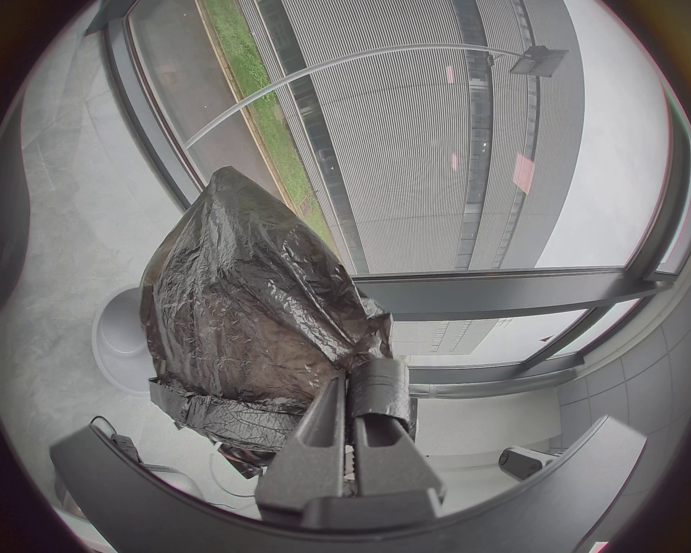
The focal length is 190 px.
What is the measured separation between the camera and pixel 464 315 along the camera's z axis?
22.39 inches

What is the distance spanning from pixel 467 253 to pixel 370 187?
1.314ft

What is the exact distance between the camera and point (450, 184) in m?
0.413

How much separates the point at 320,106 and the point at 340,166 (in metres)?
0.156

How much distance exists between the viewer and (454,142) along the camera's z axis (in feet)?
1.088

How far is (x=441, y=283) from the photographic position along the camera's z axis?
649 millimetres

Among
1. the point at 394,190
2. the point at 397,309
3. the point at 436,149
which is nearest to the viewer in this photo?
the point at 436,149

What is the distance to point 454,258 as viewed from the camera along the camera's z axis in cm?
59.6

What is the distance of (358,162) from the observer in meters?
0.420

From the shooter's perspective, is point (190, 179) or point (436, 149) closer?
point (436, 149)

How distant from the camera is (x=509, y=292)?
54.1 centimetres

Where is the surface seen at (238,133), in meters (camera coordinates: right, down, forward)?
(-0.286, -0.386, 0.377)

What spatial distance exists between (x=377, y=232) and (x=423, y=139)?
30.2cm

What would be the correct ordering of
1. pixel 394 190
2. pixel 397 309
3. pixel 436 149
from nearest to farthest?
pixel 436 149
pixel 394 190
pixel 397 309

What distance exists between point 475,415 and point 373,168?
2.583 m

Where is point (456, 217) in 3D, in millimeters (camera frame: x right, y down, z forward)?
(328, -174, 483)

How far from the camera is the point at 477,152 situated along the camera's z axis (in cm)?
33.3

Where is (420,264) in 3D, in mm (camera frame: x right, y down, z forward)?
(276, -45, 651)

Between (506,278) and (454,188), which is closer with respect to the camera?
(454,188)

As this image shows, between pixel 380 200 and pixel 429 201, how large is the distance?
5.33 inches

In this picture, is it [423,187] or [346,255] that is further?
[346,255]

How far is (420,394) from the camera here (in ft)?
6.070

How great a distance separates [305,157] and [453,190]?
1.308 feet
